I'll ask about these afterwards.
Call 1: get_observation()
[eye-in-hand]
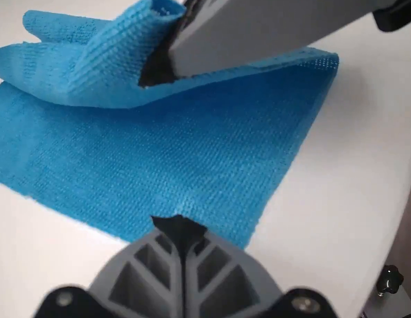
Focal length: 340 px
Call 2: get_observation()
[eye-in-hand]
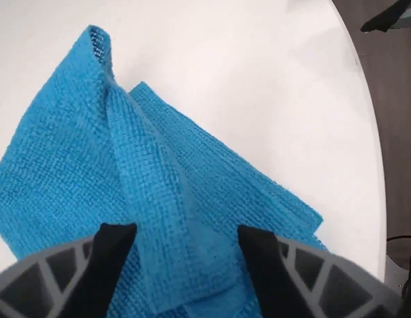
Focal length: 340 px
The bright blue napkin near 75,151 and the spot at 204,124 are 3 inches apart.
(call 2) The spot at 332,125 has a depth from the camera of 7 inches.
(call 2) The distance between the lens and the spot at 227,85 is 8 inches.
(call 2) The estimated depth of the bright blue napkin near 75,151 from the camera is 6 inches.
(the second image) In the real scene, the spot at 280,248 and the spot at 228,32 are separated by 6 inches, point to point.
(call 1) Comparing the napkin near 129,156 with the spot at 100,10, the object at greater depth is the spot at 100,10.
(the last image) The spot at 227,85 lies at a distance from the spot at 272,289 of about 5 inches.
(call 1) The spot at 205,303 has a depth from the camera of 3 inches.
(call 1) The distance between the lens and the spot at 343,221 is 4 inches.
